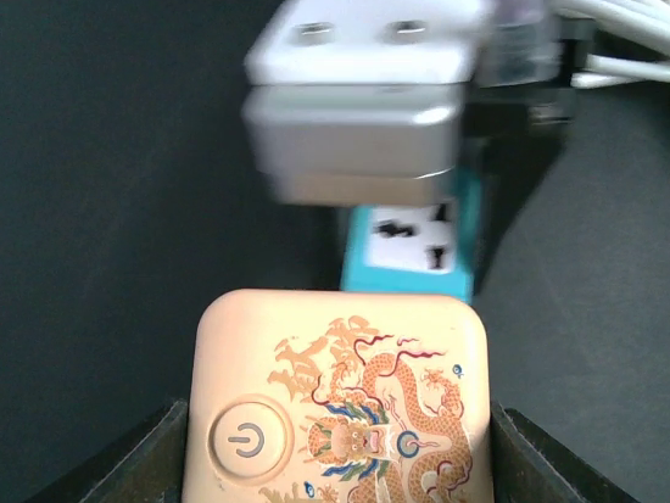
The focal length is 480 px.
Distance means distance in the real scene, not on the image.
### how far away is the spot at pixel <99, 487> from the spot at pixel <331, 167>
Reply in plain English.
Straight-line distance, the spot at pixel <331, 167> to the spot at pixel <99, 487>: 7.8 cm.

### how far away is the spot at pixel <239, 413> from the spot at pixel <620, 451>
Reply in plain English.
Straight-line distance, the spot at pixel <620, 451> to the spot at pixel <239, 413>: 18.4 cm.

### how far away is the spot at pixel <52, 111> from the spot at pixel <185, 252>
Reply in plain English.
Straight-line distance, the spot at pixel <185, 252> to the spot at pixel <52, 111>: 11.3 cm.

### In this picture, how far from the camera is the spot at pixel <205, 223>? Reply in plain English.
The depth of the spot at pixel <205, 223> is 23.4 cm.

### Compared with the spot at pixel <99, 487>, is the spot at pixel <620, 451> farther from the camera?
yes

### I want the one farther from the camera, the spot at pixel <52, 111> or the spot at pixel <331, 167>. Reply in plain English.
Looking at the spot at pixel <52, 111> and the spot at pixel <331, 167>, the one further back is the spot at pixel <52, 111>.

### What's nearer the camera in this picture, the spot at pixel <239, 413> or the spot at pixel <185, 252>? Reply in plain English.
Comparing the spot at pixel <239, 413> with the spot at pixel <185, 252>, the nearer to the camera is the spot at pixel <239, 413>.

